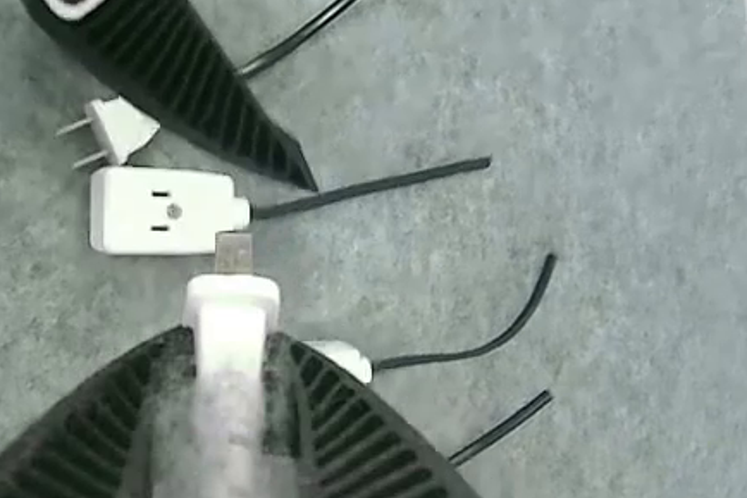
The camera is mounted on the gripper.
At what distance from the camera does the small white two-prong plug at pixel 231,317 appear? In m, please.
About 0.124 m.
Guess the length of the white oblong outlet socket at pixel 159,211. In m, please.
About 0.058 m.
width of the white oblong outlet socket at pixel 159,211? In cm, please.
About 3.0 cm.
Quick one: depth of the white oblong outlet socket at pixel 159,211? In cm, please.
About 27.3 cm.
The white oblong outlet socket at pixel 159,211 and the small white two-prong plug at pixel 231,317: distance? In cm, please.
About 15.5 cm.
